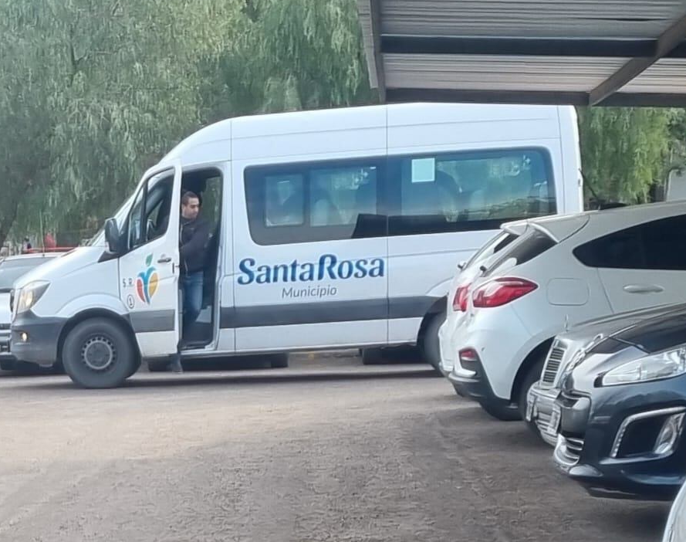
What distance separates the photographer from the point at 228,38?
27.0 m

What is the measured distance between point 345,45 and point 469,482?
60.0 feet

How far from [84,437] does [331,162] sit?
240 inches

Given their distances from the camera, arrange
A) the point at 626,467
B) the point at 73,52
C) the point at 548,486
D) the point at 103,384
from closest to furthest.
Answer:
the point at 626,467
the point at 548,486
the point at 103,384
the point at 73,52

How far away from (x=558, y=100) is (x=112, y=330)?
5.76m

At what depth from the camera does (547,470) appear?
915 cm

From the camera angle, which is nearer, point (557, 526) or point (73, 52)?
point (557, 526)

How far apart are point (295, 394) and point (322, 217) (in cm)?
262

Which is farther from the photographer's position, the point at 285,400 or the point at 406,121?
the point at 406,121

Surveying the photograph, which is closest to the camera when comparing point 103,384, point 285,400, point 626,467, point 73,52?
point 626,467

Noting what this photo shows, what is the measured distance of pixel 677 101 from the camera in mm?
15416

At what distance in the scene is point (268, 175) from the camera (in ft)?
54.0

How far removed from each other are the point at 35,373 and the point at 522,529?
14660mm

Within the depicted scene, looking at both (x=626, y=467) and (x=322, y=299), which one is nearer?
(x=626, y=467)

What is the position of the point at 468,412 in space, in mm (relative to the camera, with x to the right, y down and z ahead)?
(1074, 1214, 12240)

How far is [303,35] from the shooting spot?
26242 millimetres

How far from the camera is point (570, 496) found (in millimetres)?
8255

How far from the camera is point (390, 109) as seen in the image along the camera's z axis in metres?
16.7

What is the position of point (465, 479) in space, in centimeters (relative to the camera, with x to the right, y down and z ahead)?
(76, 128, 880)

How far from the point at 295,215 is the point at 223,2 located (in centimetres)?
1128

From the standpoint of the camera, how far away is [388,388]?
49.3 feet

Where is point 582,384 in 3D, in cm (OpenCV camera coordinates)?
(118, 56, 701)

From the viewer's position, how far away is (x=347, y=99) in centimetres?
2629
